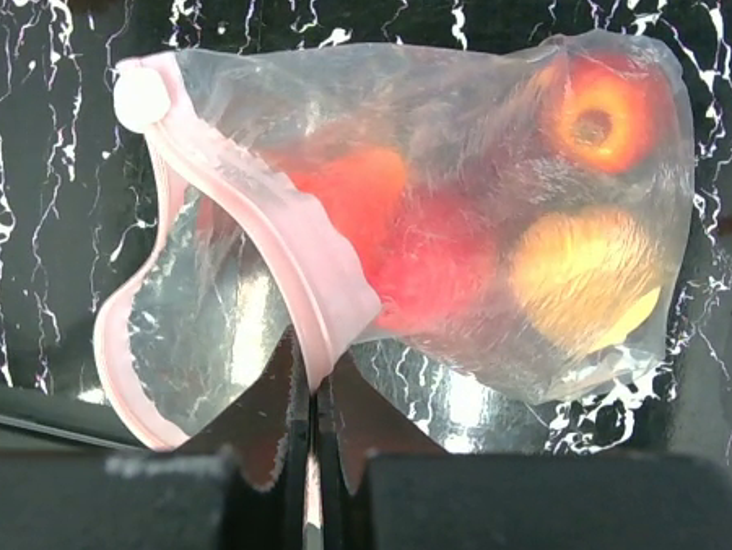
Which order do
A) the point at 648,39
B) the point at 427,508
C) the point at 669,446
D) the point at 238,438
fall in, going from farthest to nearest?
the point at 669,446
the point at 648,39
the point at 238,438
the point at 427,508

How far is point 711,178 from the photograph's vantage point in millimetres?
389

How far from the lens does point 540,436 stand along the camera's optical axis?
17.04 inches

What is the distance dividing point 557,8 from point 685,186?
0.428 ft

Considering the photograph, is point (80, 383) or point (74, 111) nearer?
point (74, 111)

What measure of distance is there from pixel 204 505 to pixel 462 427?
0.423 metres

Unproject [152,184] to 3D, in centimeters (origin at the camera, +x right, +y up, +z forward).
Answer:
(-15.7, 6.6, 45.4)

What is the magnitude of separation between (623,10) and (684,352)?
210mm

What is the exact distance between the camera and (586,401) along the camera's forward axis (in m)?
0.423

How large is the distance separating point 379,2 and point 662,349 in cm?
28.2

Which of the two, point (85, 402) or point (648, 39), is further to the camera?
point (85, 402)

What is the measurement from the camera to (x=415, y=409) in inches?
17.53

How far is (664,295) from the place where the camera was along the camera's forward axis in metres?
0.396

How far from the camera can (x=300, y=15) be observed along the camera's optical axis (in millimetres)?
416

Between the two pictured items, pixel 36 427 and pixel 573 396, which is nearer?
pixel 573 396

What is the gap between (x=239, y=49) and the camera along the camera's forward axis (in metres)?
0.427

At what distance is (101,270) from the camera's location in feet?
1.553

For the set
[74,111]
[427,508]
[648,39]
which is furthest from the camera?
[74,111]

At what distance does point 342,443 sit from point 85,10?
1.523 ft

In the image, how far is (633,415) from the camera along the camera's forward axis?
42.0cm

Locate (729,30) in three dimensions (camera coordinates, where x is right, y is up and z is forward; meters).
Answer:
(0.208, 0.141, 0.374)

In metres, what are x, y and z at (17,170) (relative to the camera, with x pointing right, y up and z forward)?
(-0.271, 0.082, 0.473)

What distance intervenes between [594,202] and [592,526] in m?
0.357
